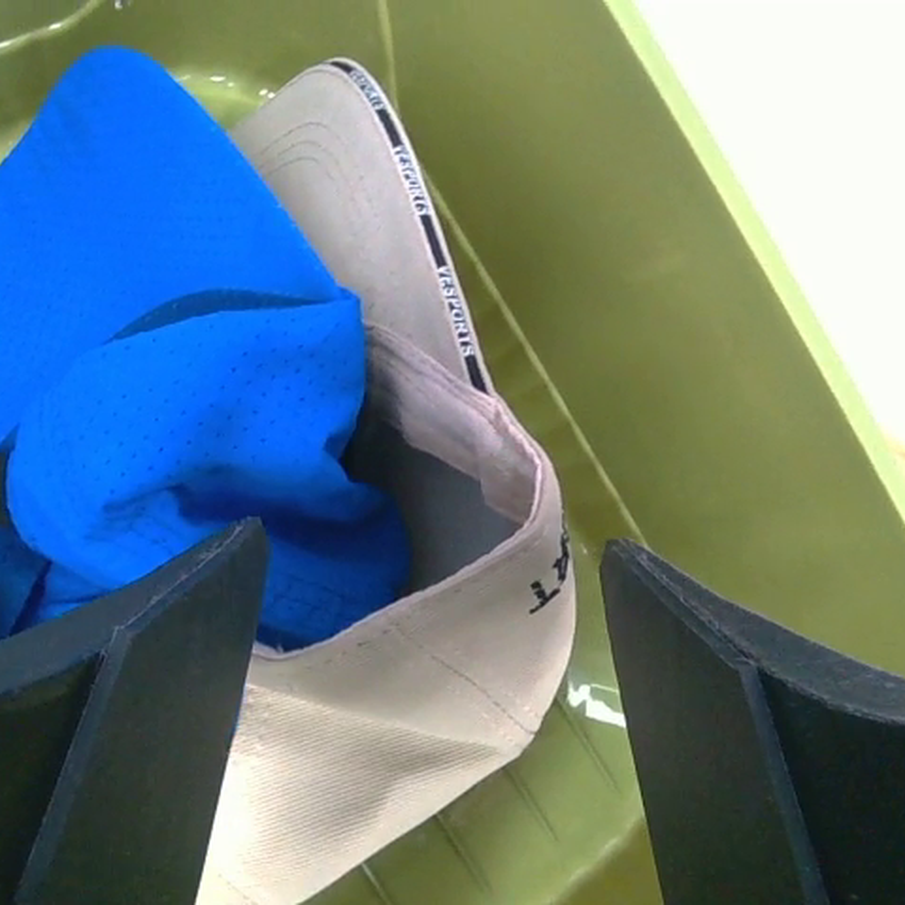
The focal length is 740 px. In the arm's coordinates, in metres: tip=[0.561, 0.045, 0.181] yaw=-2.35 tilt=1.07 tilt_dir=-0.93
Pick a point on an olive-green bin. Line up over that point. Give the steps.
Olive-green bin: at (657, 344)
Spot straight below the gripper: (381, 560)
Offset right in the image ≈ 0.072 m
Offset up in the image ≈ 0.062 m
Image right, in the arm's axes = (cos(yaw), sin(yaw)) = (cos(-2.35), sin(-2.35)) = (-0.703, -0.711)
Image up, in the arm's axes = (-sin(yaw), cos(yaw)) = (0.711, -0.703)
Move = offset right × image right + offset up × image up = 0.072 × (-0.703, -0.711) + 0.062 × (0.711, -0.703) = (-0.007, -0.095) m
Goal = tip + move = (0.561, 0.045) + (-0.007, -0.095) = (0.554, -0.050) m
Length of the move = √((-0.007)² + (-0.095)²) = 0.095 m
Lined up to begin with (within 0.02 m)? 0.095 ≥ 0.02, so no
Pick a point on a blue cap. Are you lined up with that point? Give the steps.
Blue cap: at (119, 315)
Spot straight below the gripper: (381, 560)
Offset right in the image ≈ -0.077 m
Offset up in the image ≈ 0.071 m
Image right, in the arm's axes = (cos(yaw), sin(yaw)) = (cos(-2.35), sin(-2.35)) = (-0.703, -0.711)
Image up, in the arm's axes = (-sin(yaw), cos(yaw)) = (0.711, -0.703)
Move = offset right × image right + offset up × image up = -0.077 × (-0.703, -0.711) + 0.071 × (0.711, -0.703) = (0.105, 0.005) m
Goal = tip + move = (0.561, 0.045) + (0.105, 0.005) = (0.666, 0.050) m
Length of the move = √(0.105² + 0.005²) = 0.105 m
Lined up (within 0.02 m)? 0.105 ≥ 0.02, so no
